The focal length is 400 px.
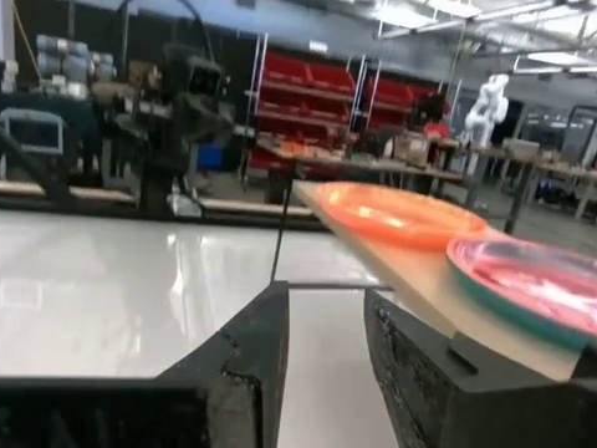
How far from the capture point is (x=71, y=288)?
1.441 feet

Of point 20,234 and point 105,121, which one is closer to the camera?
point 20,234

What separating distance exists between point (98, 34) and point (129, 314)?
4.144 m

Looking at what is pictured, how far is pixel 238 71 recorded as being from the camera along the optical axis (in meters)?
3.953

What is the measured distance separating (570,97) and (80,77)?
5466mm

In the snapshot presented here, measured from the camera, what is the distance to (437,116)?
4172 mm

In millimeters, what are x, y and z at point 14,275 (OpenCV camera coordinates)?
(-323, 59, 438)

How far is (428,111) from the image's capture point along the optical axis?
4.120 metres

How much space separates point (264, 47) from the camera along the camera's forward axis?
384.6 centimetres

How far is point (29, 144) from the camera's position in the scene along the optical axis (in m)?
2.229

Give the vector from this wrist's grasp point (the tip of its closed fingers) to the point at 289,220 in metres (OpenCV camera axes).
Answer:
(-0.025, -0.025, 0.680)

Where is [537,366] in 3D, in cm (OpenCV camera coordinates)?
(11.3, 6.8, 19.4)

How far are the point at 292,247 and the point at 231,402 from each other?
2.126 feet

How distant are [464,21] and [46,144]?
479.4cm

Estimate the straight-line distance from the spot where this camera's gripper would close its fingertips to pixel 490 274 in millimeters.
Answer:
199

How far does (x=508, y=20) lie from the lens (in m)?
4.923

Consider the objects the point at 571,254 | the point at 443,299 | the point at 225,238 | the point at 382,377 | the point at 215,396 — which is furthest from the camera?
the point at 225,238

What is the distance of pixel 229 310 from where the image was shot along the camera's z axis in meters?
0.459

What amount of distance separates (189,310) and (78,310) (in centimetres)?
11.3

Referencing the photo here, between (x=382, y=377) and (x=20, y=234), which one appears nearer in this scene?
(x=382, y=377)

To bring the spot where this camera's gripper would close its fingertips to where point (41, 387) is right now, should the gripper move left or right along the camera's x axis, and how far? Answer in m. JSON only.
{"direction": "left", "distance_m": 0.029}

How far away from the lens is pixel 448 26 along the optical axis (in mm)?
4914

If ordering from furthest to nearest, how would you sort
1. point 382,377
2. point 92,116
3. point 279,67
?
point 279,67
point 92,116
point 382,377

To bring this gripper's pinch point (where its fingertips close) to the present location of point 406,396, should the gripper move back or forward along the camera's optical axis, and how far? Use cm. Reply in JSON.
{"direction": "back", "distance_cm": 3.2}

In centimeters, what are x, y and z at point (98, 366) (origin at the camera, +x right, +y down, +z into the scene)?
(-17.1, 12.2, 33.4)

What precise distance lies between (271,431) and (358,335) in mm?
403

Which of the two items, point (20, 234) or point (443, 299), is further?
point (20, 234)
